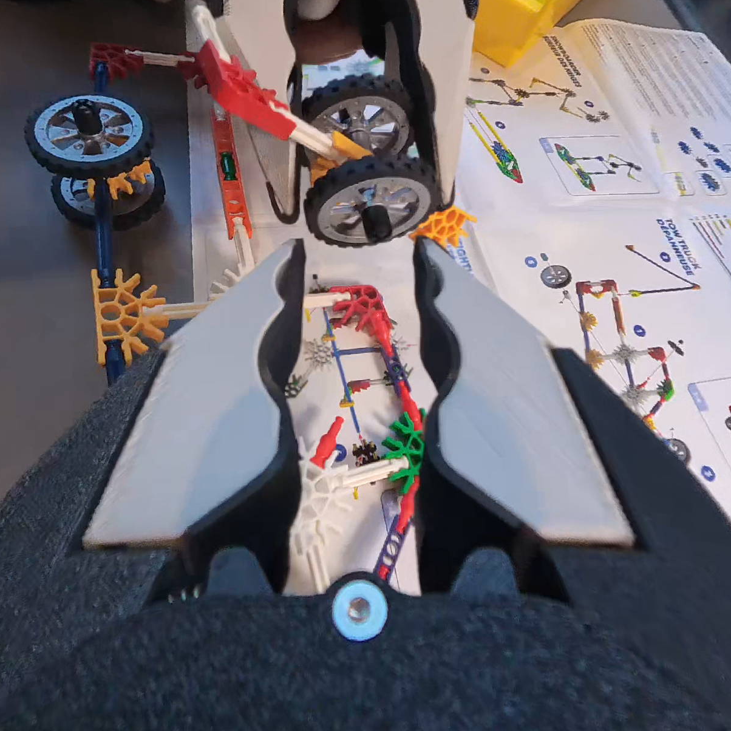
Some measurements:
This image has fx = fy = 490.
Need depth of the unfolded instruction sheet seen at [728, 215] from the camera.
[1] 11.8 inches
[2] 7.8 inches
1
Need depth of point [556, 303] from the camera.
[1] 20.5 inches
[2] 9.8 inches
2
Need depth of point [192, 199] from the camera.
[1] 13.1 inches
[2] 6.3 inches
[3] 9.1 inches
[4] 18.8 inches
3
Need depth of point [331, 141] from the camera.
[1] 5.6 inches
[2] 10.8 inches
1
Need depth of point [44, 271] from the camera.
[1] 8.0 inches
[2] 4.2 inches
1
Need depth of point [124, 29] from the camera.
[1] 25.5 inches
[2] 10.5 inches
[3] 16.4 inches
2
